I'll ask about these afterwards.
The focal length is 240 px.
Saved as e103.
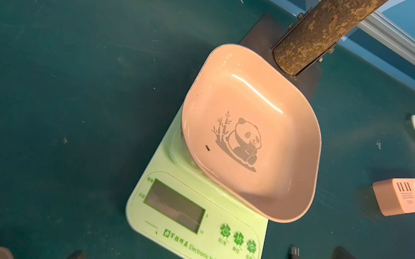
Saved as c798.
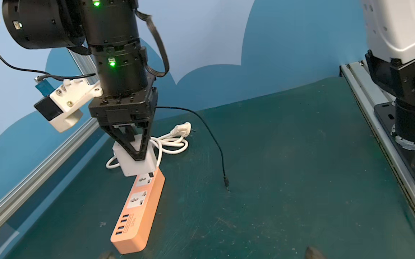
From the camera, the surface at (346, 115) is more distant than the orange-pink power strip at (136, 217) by 0.062 m.
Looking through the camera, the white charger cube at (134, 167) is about 0.353 m away.
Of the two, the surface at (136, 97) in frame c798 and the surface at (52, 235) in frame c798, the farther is the surface at (52, 235) in frame c798.
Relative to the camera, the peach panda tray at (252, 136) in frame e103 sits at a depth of 0.249 m.
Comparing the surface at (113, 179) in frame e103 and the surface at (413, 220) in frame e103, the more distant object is the surface at (413, 220) in frame e103.
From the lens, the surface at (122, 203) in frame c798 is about 0.482 m away.
